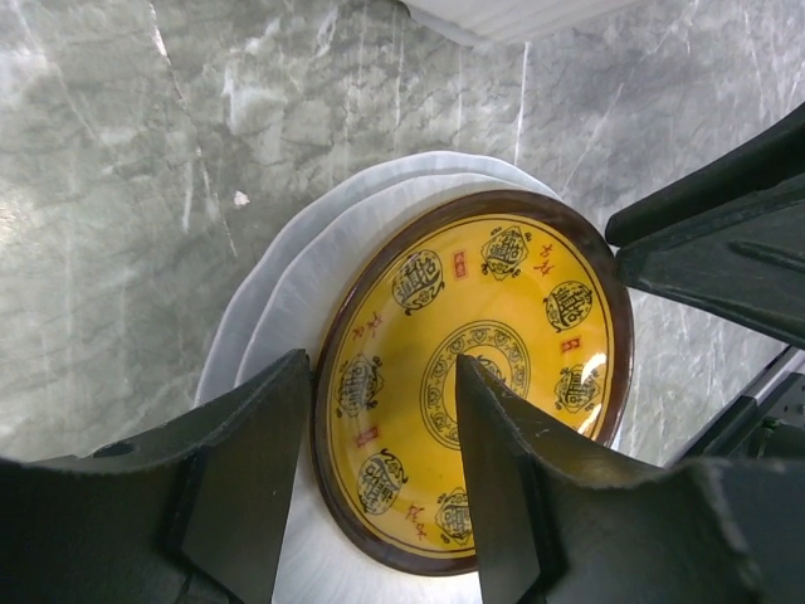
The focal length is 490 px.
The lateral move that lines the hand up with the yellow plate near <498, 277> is 4 centimetres to the right.
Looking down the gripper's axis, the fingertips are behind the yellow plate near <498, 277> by 5 centimetres.
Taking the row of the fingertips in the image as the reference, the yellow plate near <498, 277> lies above it.
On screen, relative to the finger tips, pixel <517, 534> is lower.
